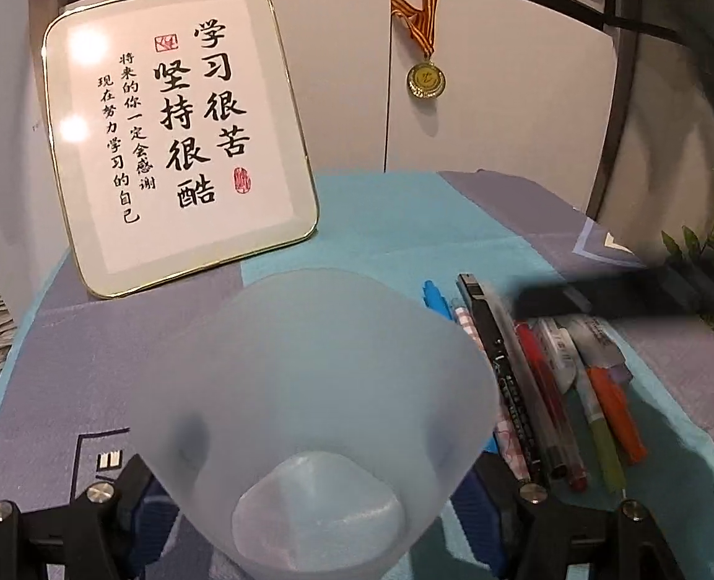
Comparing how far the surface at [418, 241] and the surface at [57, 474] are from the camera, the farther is the surface at [418, 241].
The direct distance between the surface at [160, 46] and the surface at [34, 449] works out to 28 cm.
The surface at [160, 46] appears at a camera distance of 22 cm.
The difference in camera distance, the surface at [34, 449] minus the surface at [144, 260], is -11 cm.
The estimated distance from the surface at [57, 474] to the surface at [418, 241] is 30 cm.
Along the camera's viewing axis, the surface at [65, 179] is 20 cm out.
